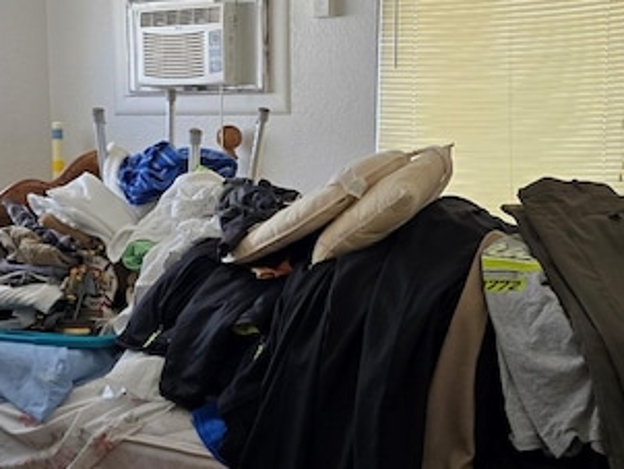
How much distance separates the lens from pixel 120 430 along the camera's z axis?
5.65 feet

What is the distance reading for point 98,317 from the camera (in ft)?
6.93

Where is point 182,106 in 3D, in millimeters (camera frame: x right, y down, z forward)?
(-523, -519, 3411)

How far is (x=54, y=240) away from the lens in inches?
86.1

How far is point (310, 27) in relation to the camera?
10.3 feet

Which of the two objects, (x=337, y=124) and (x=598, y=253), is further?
(x=337, y=124)

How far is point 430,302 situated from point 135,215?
1101 millimetres

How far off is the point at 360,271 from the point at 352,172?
0.82 feet

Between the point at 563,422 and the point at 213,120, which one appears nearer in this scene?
the point at 563,422

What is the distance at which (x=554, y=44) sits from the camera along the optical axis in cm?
279

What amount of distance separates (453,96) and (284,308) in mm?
1518

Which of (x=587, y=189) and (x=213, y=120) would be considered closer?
(x=587, y=189)

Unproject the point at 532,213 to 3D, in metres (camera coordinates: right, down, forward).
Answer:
(0.42, -0.04, 1.67)

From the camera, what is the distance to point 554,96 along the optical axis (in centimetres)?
281

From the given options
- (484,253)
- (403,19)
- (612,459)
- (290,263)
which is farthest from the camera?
(403,19)

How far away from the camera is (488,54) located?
2.90m

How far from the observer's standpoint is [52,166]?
11.8 feet

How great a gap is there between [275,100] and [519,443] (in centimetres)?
204

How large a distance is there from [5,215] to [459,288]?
133 centimetres

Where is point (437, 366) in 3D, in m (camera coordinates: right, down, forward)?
(0.21, 0.23, 1.49)

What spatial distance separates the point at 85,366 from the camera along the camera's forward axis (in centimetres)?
193

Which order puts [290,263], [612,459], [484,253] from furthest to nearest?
[290,263], [484,253], [612,459]

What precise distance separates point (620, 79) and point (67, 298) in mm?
1809
